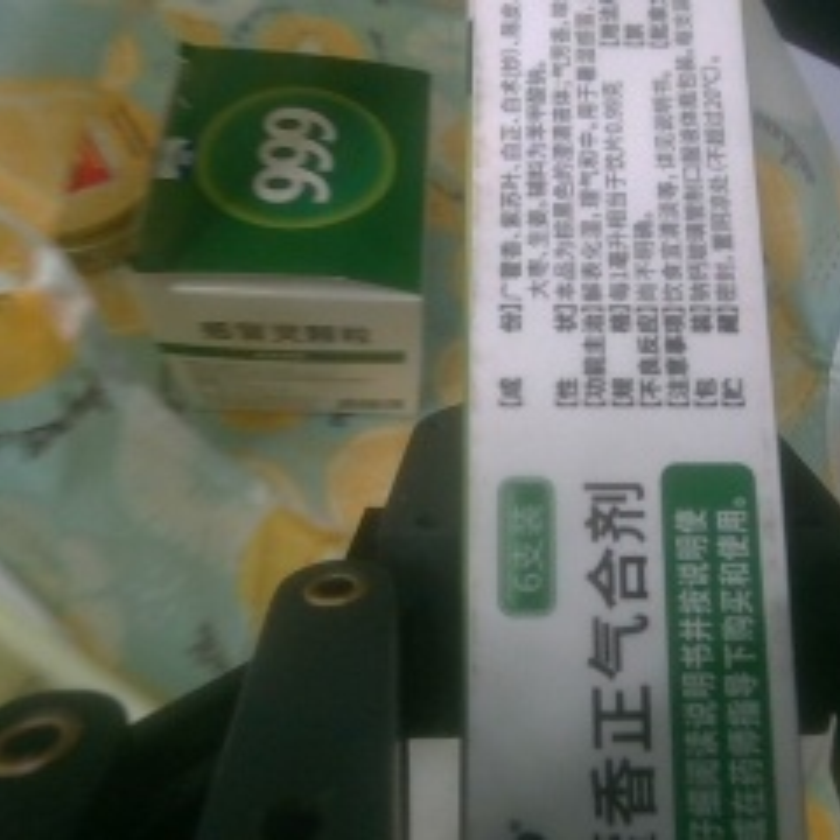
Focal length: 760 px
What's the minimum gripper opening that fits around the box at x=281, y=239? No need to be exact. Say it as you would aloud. Seventy-one millimetres.
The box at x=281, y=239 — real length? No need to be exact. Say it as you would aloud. One hundred nine millimetres.
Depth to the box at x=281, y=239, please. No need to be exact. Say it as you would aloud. One hundred ninety-nine millimetres.
